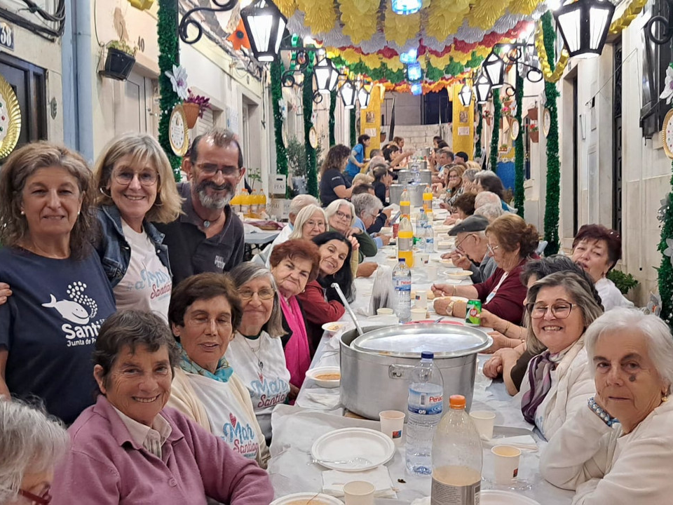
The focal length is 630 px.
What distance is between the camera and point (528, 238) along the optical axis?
3.57 meters

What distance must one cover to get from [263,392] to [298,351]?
0.61m

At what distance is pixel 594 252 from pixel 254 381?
7.16ft

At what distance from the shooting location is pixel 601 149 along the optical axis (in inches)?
297

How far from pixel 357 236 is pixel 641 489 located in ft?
13.7

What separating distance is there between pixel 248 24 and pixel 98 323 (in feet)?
11.7

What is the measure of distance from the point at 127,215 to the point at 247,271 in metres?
0.49

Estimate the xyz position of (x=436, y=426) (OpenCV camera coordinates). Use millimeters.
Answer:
(273, 474, 1711)

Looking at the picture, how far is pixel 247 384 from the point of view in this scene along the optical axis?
236 centimetres

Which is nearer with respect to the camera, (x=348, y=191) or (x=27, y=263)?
(x=27, y=263)

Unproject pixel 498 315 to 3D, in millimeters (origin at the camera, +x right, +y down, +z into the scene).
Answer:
(879, 340, 3378)

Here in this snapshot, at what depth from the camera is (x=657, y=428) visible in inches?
53.0

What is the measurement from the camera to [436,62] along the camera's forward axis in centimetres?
706

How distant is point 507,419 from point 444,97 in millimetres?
25103

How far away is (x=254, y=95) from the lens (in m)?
14.6

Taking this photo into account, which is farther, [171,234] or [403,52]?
[403,52]

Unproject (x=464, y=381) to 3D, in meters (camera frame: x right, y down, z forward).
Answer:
(0.38, 0.38, 1.86)

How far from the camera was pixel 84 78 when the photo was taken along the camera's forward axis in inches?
266

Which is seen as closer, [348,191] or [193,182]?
[193,182]

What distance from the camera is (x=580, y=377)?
71.2 inches

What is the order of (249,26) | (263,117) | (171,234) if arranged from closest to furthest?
(171,234) < (249,26) < (263,117)

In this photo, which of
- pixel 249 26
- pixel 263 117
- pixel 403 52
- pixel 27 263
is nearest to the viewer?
pixel 27 263

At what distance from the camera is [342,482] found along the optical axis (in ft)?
5.32
